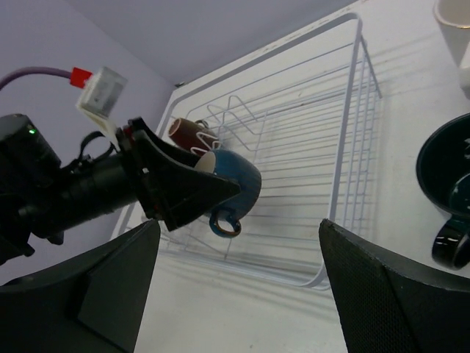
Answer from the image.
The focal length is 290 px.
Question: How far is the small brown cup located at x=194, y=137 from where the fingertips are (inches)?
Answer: 16.0in away.

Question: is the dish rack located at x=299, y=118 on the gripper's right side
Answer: Yep.

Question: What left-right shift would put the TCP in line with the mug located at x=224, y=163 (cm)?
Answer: Estimate: 1.7cm to the left.

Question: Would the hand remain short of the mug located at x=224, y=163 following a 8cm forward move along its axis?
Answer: Yep.

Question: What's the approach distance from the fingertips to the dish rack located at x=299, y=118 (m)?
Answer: 0.308m from the fingertips.

